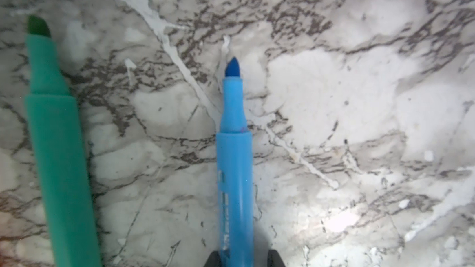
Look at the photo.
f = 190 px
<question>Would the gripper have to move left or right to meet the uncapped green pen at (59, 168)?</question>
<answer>left</answer>
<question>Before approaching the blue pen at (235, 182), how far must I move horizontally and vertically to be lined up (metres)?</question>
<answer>left by 0.003m; up by 0.042m</answer>
